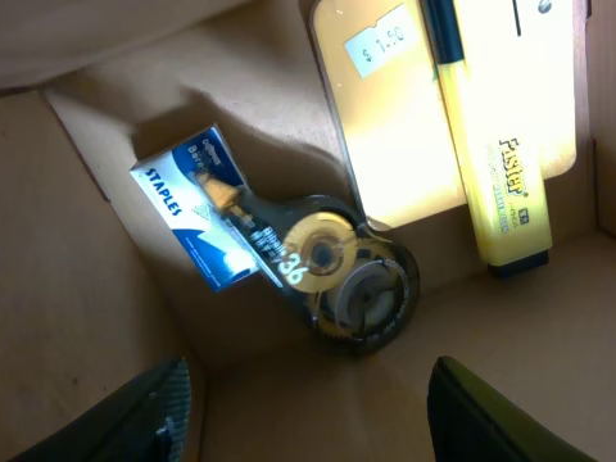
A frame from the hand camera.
How much lateral travel brings the tool tip in line with the yellow highlighter at pixel (x=498, y=153)?
right: 6.2 cm
After going 13 cm forward, am I still short of the yellow highlighter at pixel (x=498, y=153)?
no
From the camera's perspective on the wrist, up or down to point at the yellow highlighter at pixel (x=498, y=153)?
up
